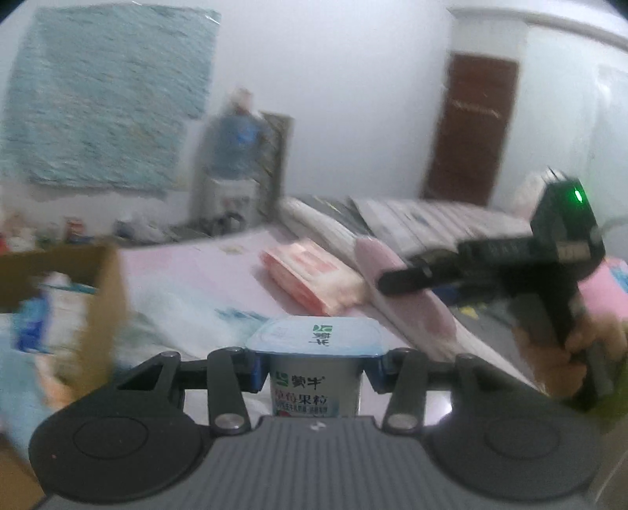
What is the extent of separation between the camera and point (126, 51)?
1033 millimetres

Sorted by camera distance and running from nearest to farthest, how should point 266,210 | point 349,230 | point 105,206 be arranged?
point 349,230
point 105,206
point 266,210

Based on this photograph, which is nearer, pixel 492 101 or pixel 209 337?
pixel 209 337

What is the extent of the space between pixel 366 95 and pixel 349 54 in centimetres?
37.7

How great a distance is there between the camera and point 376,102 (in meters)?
2.139

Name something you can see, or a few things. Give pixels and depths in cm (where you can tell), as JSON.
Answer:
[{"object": "water dispenser", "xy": [235, 164]}, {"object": "white yogurt cup", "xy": [316, 353], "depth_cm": 10.2}, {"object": "open cardboard box", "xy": [100, 298], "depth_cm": 23.3}, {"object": "white plastic bag", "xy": [184, 310], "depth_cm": 25.4}, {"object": "pink sponge", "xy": [378, 253]}]

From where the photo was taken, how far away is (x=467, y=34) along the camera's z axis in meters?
1.942

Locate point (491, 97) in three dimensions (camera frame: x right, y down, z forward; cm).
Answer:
(163.0, -153.1, 207.4)

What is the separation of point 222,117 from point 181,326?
5.166ft

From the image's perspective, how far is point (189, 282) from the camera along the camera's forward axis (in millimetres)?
498

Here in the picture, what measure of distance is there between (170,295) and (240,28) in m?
1.855

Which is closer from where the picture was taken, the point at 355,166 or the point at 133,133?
the point at 133,133

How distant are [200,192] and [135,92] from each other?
30.97 inches

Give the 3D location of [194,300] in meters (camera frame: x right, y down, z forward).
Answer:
(-0.132, 0.043, 0.287)

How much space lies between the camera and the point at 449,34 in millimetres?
2155

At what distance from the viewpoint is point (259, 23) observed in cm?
138.1

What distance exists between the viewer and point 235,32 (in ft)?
4.402

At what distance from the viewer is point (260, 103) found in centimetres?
166.3
